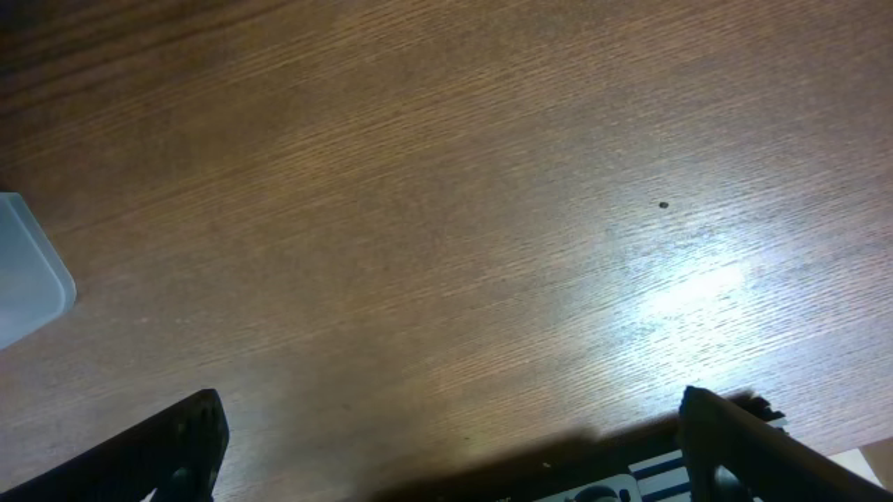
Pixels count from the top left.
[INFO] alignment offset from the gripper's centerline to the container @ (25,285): left by 0.249 m, down by 0.059 m
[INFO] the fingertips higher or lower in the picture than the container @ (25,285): lower
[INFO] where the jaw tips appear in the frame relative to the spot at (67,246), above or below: below
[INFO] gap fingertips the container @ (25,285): 0.302 m
